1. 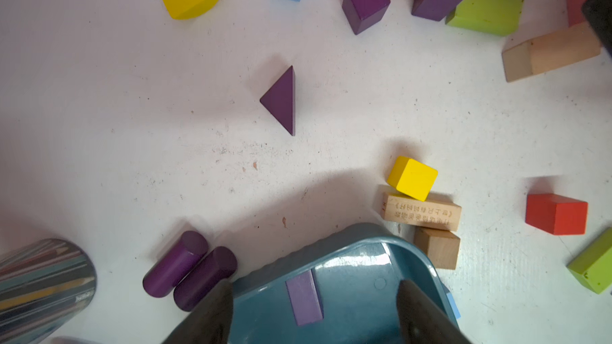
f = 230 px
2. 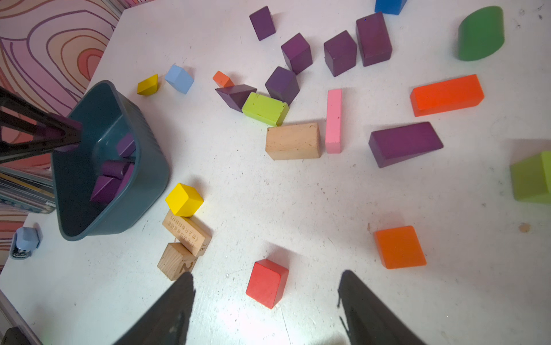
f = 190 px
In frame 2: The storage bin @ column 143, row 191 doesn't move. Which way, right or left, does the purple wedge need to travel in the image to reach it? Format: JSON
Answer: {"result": "left"}
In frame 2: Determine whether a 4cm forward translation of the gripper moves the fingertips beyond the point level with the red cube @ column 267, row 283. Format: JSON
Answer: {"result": false}
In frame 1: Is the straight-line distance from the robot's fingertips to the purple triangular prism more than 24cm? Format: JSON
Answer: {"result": false}
